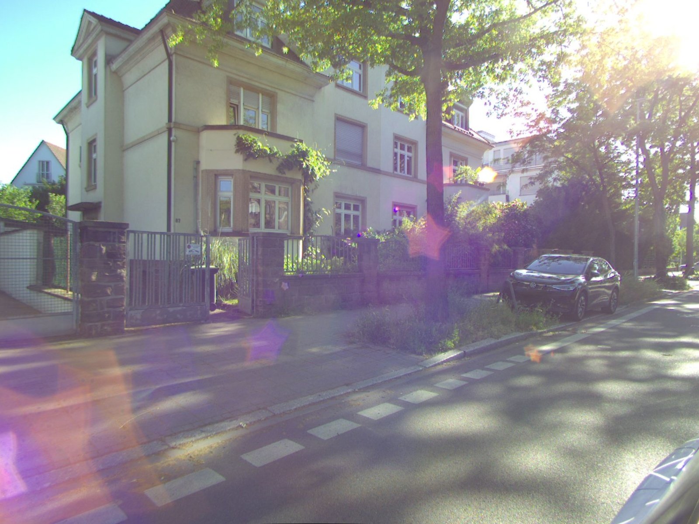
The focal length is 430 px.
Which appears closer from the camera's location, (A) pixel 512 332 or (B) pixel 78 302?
(B) pixel 78 302

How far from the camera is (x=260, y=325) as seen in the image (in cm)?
819

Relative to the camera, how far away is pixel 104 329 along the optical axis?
22.3 feet

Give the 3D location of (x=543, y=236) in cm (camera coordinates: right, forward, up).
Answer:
(1224, 2857, 155)

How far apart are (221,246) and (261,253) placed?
3.48 metres

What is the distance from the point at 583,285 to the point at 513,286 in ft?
7.86

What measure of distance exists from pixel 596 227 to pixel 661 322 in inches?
762

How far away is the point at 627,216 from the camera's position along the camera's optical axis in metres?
28.5

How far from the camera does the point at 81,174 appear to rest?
667 inches

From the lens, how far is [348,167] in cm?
1849

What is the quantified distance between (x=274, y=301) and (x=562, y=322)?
6.65 metres

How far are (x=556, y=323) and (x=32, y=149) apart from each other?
6014 cm

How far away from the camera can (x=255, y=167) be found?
1348cm

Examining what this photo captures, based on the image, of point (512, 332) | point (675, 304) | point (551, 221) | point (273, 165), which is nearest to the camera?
point (512, 332)

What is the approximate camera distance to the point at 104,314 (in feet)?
22.3

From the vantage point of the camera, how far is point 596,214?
27700mm

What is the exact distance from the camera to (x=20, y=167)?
164 feet

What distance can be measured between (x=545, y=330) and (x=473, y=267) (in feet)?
24.2

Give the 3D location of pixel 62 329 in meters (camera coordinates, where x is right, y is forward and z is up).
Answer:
(-4.54, 6.53, -1.04)

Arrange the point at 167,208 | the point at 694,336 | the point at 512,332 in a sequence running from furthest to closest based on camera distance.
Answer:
the point at 167,208 → the point at 694,336 → the point at 512,332

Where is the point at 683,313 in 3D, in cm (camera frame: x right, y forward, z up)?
(910, 1268, -135)

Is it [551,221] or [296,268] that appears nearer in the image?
[296,268]
